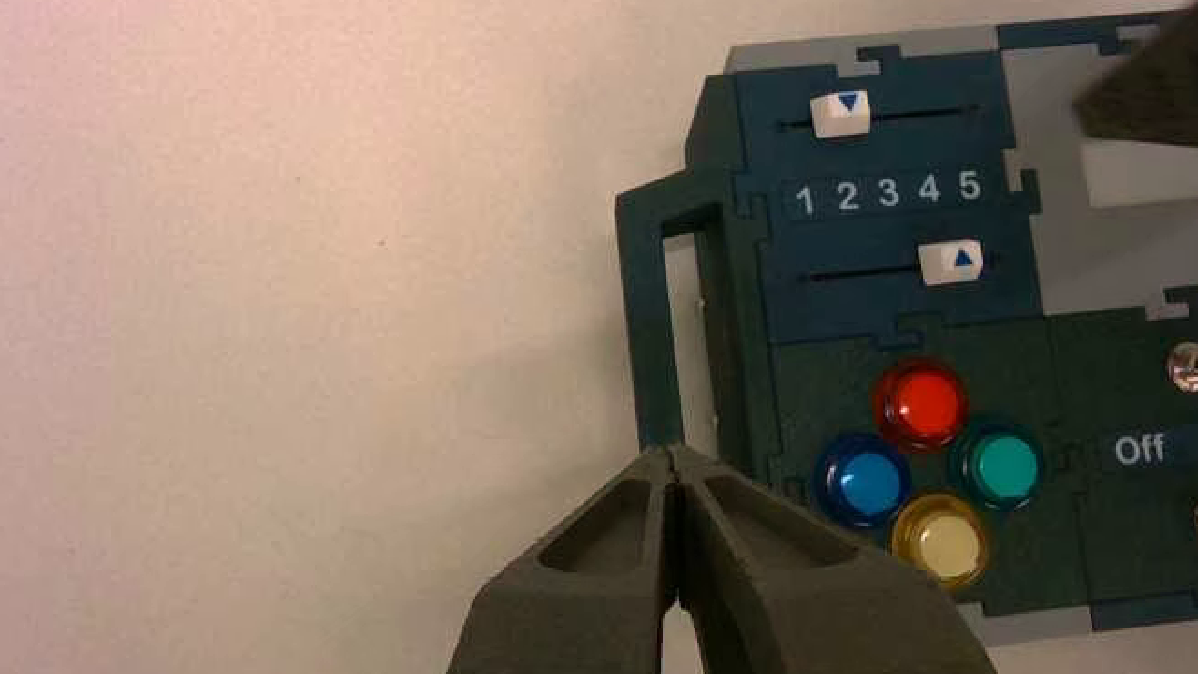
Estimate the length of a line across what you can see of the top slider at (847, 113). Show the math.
Actual size ≈ 2.0 cm
Edge pixels: (810, 117), (870, 112)
Size in pixels = √((870 − 810)² + (117 − 112)²) = 60 px
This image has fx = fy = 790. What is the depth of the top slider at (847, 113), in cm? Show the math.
Depth = focal length × actual size / size in pixels = 790 × 2.0 / 60 = 26.3 cm
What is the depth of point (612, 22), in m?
0.38
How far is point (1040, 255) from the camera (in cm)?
28.1
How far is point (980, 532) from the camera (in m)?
0.26
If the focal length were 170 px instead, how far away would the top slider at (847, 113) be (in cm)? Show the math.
Depth = focal length × actual size / size in pixels = 170 × 2.0 / 60 = 5.7 cm
